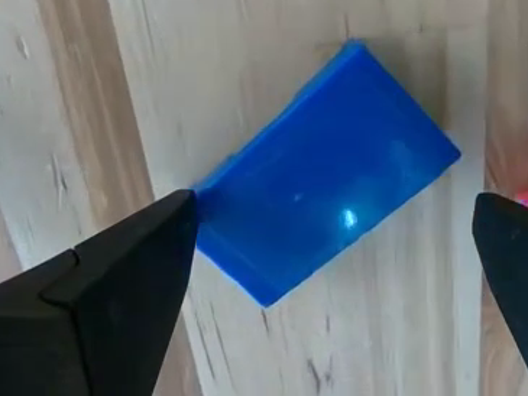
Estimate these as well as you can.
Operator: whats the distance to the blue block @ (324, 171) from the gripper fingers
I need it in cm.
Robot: approx 1.4 cm
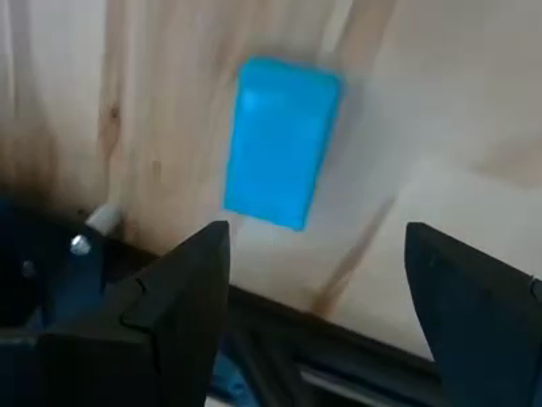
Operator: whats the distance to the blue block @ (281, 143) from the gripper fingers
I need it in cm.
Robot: approx 6.4 cm
